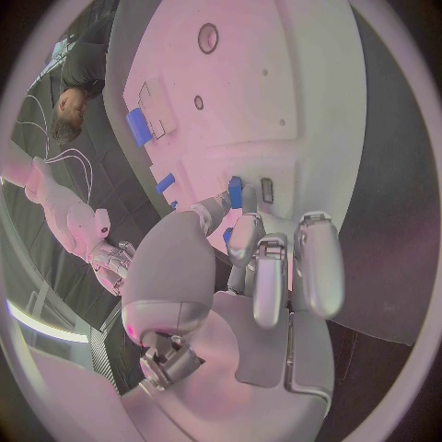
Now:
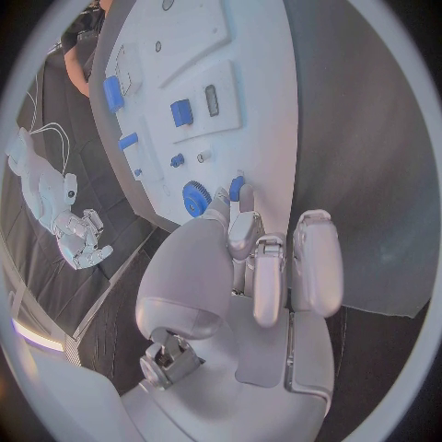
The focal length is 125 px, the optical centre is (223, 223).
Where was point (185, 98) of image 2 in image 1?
[236, 172]
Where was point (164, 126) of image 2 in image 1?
[207, 181]
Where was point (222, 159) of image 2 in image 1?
[268, 227]
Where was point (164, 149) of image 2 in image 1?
[205, 196]
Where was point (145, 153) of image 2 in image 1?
[184, 193]
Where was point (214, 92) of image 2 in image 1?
[271, 184]
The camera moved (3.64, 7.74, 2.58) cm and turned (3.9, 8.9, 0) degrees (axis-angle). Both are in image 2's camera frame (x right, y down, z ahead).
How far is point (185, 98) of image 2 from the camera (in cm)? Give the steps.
In image 1: (236, 172)
Lens distortion: too large to triangulate
Depth by eye ≈ 11.1 cm
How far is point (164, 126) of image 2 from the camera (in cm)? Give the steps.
In image 1: (207, 181)
Lens distortion: too large to triangulate
Depth by eye ≈ 15.4 cm
